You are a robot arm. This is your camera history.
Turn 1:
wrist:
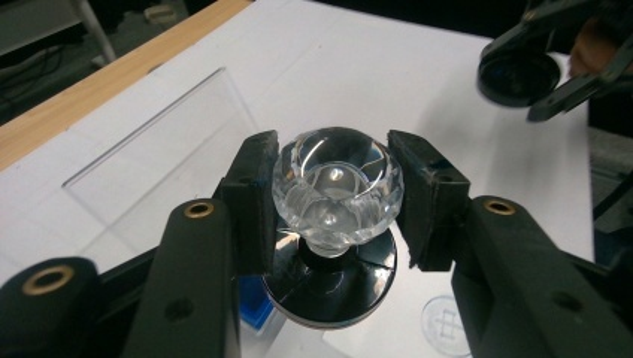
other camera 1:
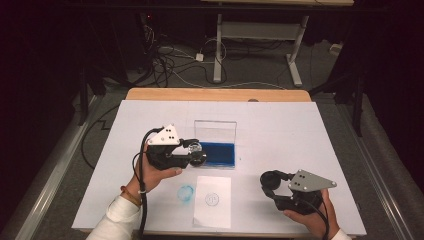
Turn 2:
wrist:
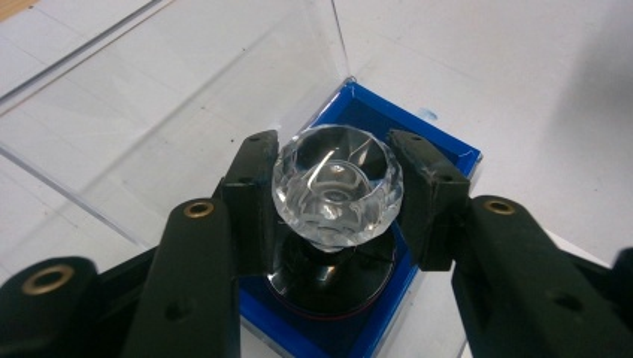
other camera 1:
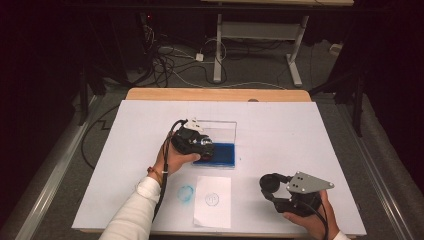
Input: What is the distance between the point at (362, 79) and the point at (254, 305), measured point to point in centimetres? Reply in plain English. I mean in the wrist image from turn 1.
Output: The vector from the point at (362, 79) to the point at (254, 305) has a length of 29.6 centimeters.
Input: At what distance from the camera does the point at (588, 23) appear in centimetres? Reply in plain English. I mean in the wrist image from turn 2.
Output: Relative to the camera, the point at (588, 23) sits at a depth of 24.9 centimeters.
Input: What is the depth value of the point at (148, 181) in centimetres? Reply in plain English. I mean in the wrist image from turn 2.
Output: The distance between the lens and the point at (148, 181) is 16.9 centimeters.
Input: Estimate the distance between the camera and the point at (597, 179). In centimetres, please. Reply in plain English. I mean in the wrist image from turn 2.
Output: The depth of the point at (597, 179) is 18.6 centimeters.
